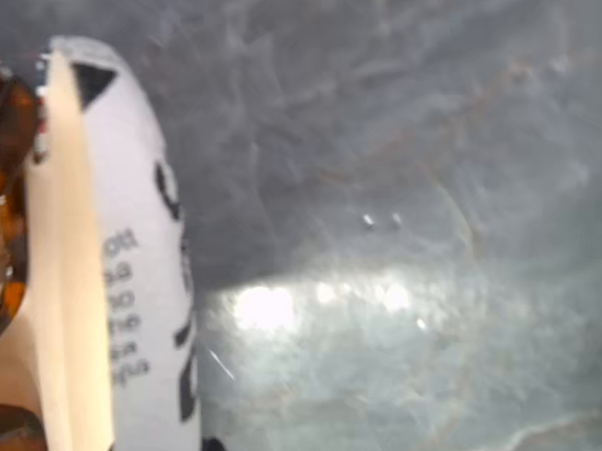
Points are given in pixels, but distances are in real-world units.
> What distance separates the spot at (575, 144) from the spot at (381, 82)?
Around 3.9 cm, point to point.
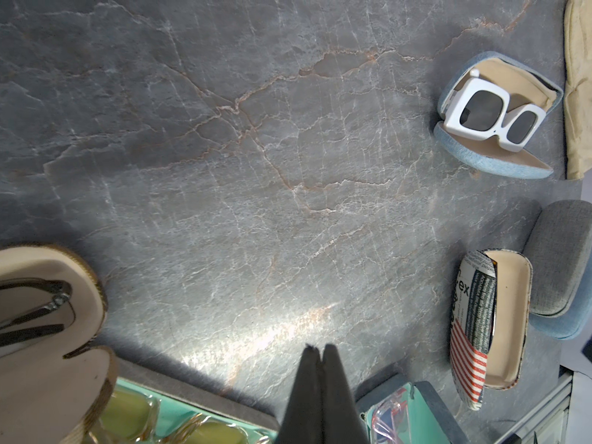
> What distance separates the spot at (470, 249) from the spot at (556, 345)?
Around 36.1 cm, point to point.
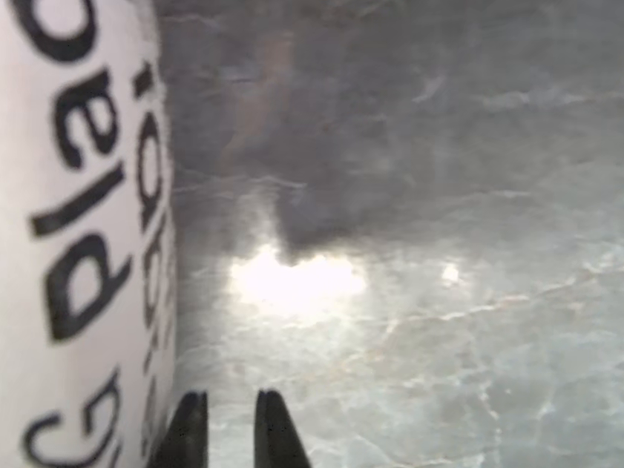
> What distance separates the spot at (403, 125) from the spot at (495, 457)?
Around 8.7 cm, point to point.
